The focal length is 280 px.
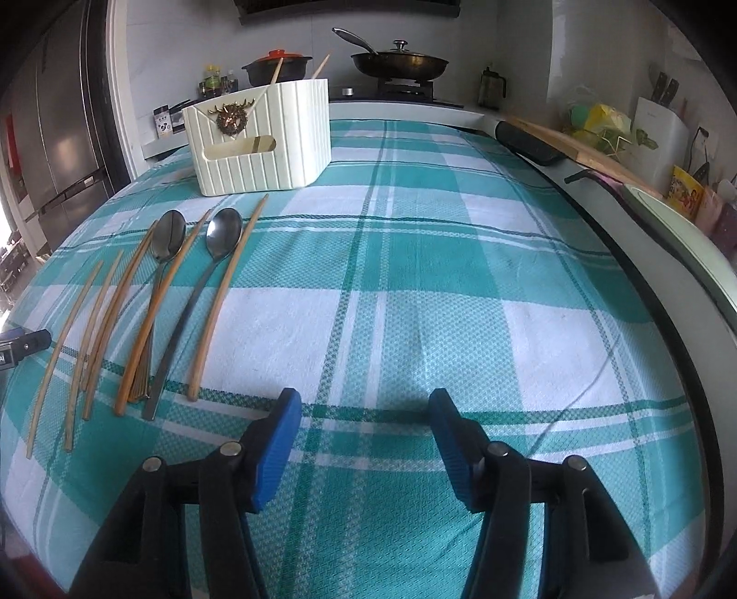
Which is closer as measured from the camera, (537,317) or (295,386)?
(295,386)

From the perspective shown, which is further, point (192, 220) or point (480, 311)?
point (192, 220)

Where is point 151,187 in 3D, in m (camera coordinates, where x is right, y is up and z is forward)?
(-0.403, 0.250, 0.383)

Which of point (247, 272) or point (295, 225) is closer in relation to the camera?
point (247, 272)

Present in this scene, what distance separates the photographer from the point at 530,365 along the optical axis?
13.5cm

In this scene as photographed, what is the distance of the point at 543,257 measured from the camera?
20.4 cm

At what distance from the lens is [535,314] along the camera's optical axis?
0.16 metres

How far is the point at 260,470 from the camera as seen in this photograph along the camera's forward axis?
6.5 centimetres

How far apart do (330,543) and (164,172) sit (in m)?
0.69

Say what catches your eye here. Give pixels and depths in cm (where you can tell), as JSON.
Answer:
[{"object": "wooden board", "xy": [581, 148]}, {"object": "pan", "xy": [399, 62]}, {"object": "red-lidded pot", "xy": [294, 69]}, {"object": "cream ribbed utensil box", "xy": [263, 138], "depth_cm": 24.3}]

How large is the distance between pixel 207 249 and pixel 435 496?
0.23 m

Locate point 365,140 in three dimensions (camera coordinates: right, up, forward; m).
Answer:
(0.005, 0.332, 0.453)

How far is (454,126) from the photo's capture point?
0.58 m

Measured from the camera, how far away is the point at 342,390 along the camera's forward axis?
0.425ft

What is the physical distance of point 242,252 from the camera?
208 mm

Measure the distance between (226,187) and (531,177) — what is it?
446 millimetres

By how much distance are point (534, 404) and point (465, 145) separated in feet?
1.71

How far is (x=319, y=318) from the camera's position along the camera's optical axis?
16.0 cm
